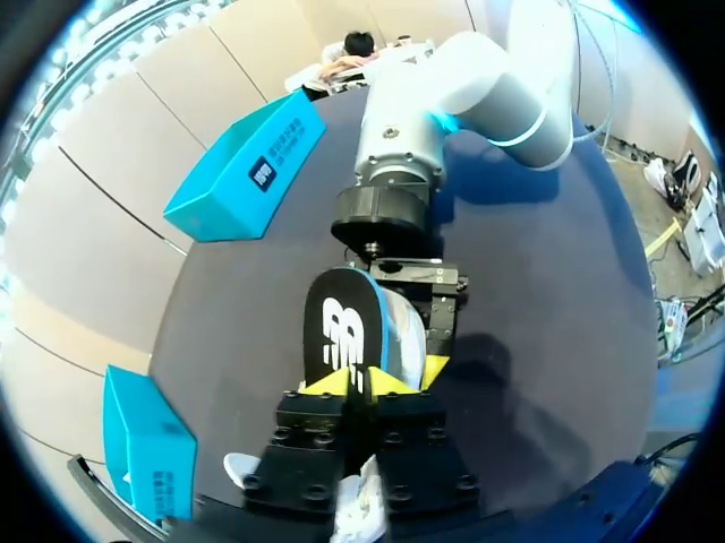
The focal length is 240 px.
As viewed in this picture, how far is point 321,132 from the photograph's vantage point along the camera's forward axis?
0.53 m

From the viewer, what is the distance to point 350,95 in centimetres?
63.6

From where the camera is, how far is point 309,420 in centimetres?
7.3

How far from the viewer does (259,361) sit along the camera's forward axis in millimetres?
301

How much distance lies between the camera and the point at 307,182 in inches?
17.58

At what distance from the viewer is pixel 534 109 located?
13.3 cm

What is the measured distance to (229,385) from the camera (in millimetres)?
303

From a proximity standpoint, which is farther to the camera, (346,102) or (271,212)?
(346,102)

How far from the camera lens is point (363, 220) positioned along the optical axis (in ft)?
0.48

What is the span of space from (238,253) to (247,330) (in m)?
0.18

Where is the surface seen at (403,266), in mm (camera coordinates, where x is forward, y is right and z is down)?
(197, 36, -9)

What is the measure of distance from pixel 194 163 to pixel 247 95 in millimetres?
864

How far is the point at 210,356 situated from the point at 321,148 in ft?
1.63

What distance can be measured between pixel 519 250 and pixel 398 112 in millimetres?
203

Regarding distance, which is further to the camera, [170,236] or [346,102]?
[170,236]

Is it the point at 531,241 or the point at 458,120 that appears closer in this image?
the point at 458,120

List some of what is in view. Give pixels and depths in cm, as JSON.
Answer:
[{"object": "white logo", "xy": [339, 345], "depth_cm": 14.7}, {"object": "insole", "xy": [346, 322], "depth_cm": 14.5}]

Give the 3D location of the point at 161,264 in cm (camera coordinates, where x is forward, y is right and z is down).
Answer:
(126.4, -141.3, -9.3)
